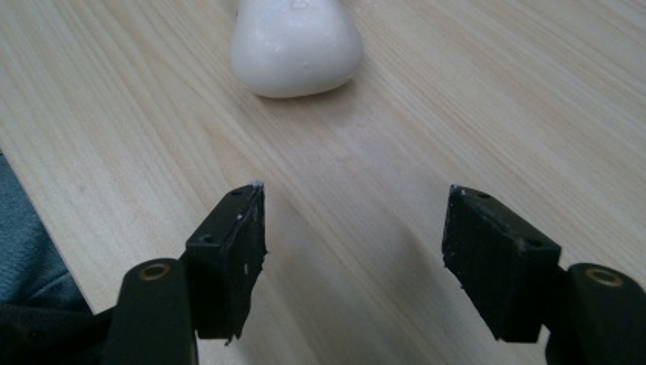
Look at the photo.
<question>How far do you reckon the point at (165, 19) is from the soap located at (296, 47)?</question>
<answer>roughly 8.3 cm</answer>
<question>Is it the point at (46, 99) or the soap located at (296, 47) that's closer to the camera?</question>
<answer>the soap located at (296, 47)</answer>
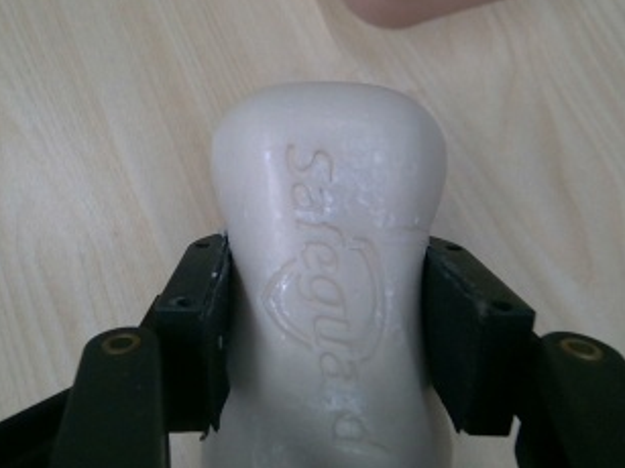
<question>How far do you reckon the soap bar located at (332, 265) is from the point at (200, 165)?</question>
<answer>roughly 9.5 cm</answer>
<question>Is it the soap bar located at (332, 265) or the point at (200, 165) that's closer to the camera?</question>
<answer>the soap bar located at (332, 265)</answer>
